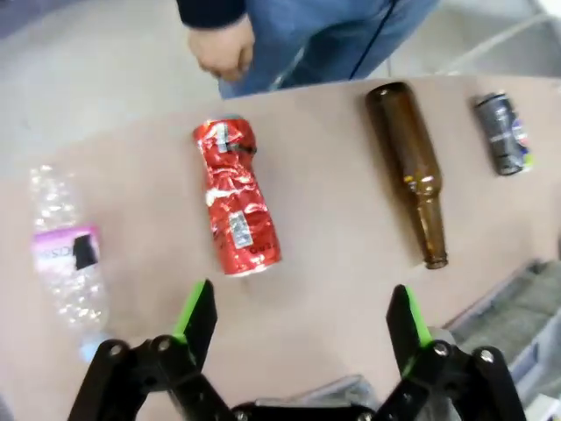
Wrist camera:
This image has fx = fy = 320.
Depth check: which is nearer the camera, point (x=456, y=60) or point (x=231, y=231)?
point (x=231, y=231)
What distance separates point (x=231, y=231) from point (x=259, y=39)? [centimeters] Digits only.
34.6
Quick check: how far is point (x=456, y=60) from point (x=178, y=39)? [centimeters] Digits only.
150.3
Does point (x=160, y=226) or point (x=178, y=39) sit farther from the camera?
point (x=178, y=39)
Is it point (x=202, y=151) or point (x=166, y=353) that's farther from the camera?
point (x=202, y=151)
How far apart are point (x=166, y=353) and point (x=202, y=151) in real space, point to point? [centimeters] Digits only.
18.9
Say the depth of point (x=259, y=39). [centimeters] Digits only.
44.4
